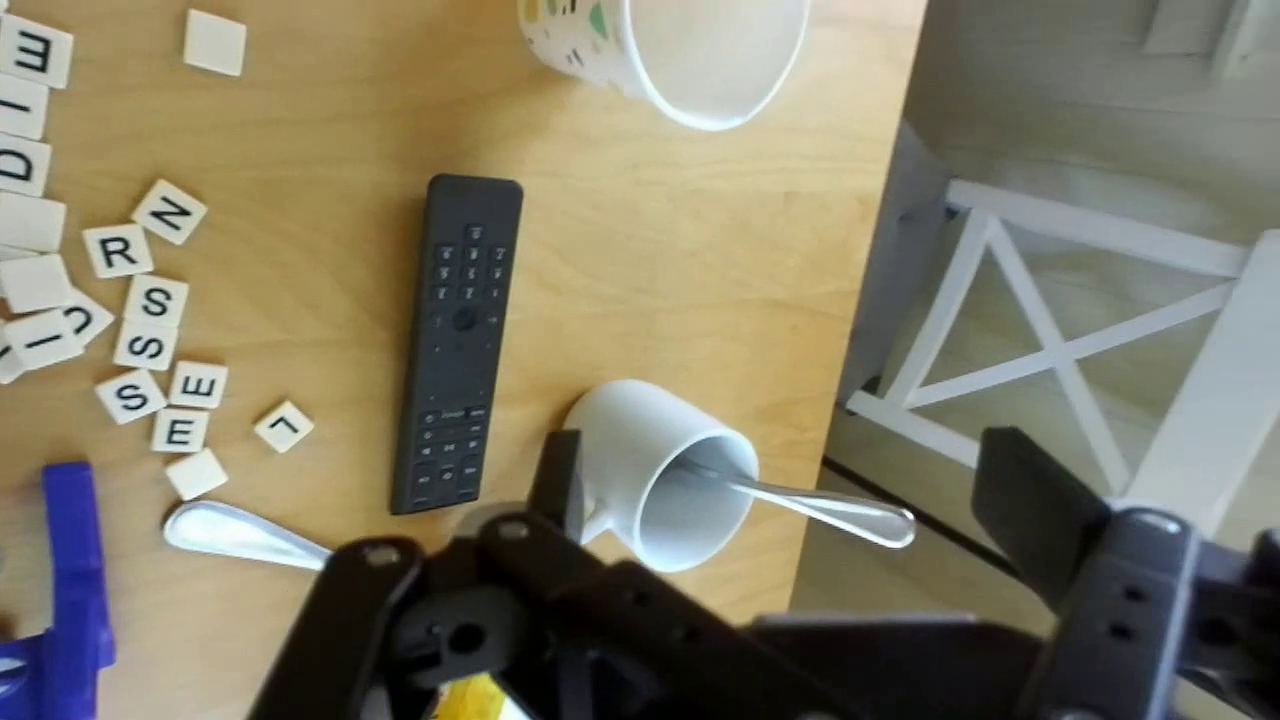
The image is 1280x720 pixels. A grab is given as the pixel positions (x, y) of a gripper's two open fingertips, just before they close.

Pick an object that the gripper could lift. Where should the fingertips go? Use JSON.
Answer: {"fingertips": [[380, 356], [504, 350]]}

